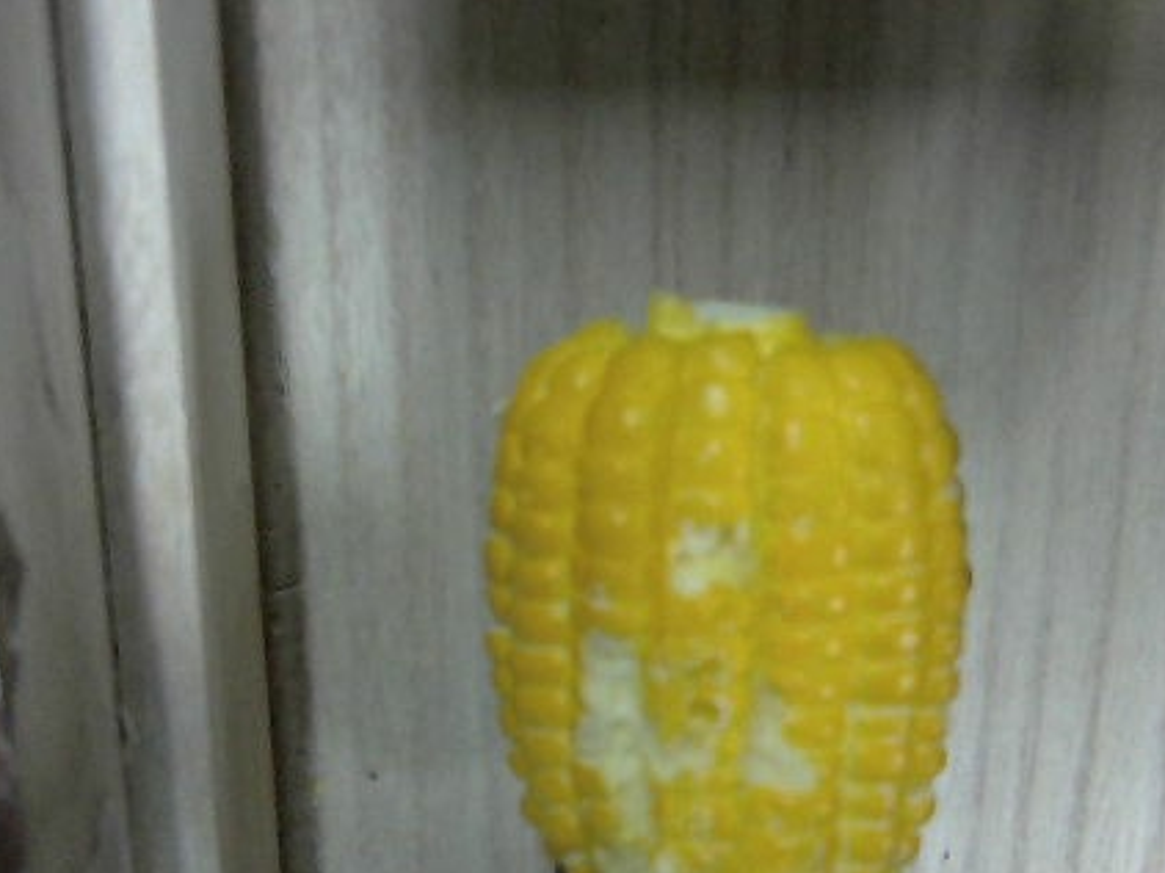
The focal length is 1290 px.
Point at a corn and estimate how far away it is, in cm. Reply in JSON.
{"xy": [730, 542], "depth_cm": 11.1}
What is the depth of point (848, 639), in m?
0.114
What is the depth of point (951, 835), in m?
0.180
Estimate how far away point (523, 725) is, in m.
0.121
